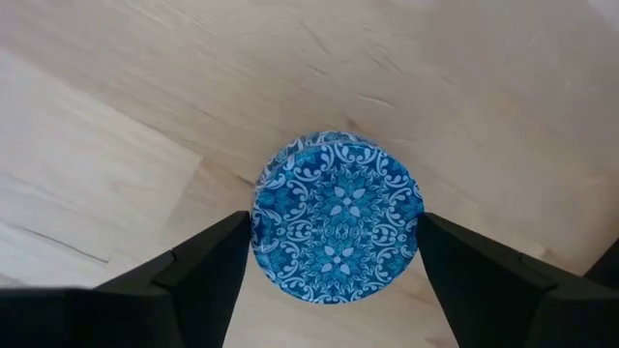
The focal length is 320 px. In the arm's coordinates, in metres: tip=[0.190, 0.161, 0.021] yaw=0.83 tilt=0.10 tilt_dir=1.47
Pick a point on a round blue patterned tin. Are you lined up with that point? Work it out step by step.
Round blue patterned tin: pixel (336, 217)
Where the gripper would land: (338, 225)
Error right in the image ≈ -0.002 m
Error up in the image ≈ 0.006 m
Image right, in the arm's axes = (cos(yaw), sin(yaw)) = (cos(0.83), sin(0.83)) = (0.675, 0.738)
Image up, in the arm's axes = (-sin(yaw), cos(yaw)) = (-0.738, 0.675)
Move = error right · image right + error up · image up = -0.002 · (0.675, 0.738) + 0.006 · (-0.738, 0.675) = (-0.006, 0.003) m
Target = tip + move = (0.190, 0.161) + (-0.006, 0.003) = (0.184, 0.164) m
Distance to move = √((-0.006)² + 0.003²) = 0.007 m
Lined up (within 0.02 m)? 0.007 < 0.02, so yes
